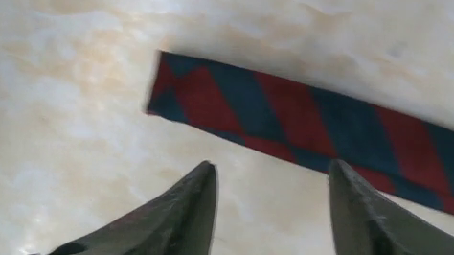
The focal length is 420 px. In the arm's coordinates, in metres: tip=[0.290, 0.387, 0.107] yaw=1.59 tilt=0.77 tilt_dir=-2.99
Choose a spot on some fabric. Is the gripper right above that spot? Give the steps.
Fabric: pixel (293, 121)
Going straight down, the gripper lands at: (292, 134)
Gap right in the picture ≈ 0.001 m
Gap up in the picture ≈ 0.008 m
Picture right, in the arm's axes = (cos(yaw), sin(yaw)) = (cos(1.59), sin(1.59)) = (-0.019, 1.000)
Picture up, in the arm's axes = (-sin(yaw), cos(yaw)) = (-1.000, -0.019)
Move = gap right × picture right + gap up × picture up = 0.001 × (-0.019, 1.000) + 0.008 × (-1.000, -0.019) = (-0.008, 0.001) m
Target = tip + move = (0.290, 0.387) + (-0.008, 0.001) = (0.282, 0.388) m
Length of the move = √((-0.008)² + 0.001²) = 0.008 m
Lined up (within 0.02 m)? 0.008 < 0.02, so yes
